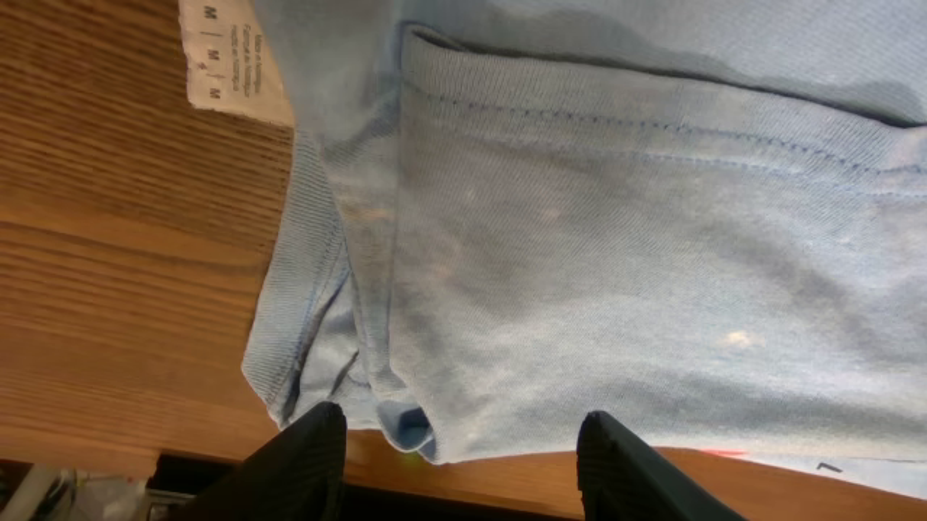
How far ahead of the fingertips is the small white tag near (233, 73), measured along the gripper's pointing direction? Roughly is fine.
approximately 4 cm
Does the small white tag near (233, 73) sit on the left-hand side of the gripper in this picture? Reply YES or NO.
YES
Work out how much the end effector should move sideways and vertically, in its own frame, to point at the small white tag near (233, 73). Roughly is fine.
left: 5 cm; up: 6 cm
